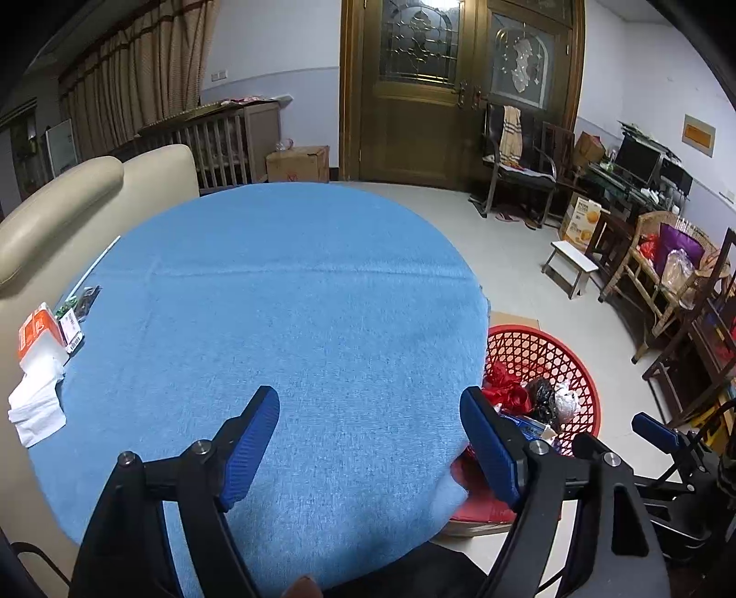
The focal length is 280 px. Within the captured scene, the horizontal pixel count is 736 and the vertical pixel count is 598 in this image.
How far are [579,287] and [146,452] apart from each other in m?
1.92

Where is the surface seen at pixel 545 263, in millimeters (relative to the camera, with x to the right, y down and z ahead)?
(1210, -354, 1616)

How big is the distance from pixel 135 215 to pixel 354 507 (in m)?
0.91

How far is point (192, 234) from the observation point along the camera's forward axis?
1.651 feet

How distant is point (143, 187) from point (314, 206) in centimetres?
59.1

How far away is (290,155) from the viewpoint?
1.96 meters

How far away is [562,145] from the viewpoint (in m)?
1.83

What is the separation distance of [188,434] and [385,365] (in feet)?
0.71

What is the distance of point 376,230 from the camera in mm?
500

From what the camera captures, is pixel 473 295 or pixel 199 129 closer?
pixel 473 295

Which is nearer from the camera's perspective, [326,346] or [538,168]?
[326,346]

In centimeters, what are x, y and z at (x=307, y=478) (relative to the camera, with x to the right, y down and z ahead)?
(-5.0, 13.5, 20.3)

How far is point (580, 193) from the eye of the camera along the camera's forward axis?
178.4 centimetres

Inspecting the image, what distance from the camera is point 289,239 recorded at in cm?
47.3

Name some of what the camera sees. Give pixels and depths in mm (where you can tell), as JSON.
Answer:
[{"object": "beige sofa", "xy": [69, 203]}, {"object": "orange-and-white pack", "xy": [39, 334]}, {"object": "small packet", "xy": [89, 298]}, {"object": "blue cloth", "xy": [285, 331], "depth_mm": 320}]

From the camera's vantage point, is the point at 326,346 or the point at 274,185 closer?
the point at 326,346

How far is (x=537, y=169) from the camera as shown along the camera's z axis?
202.5 cm

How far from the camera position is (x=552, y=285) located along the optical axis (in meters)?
1.44
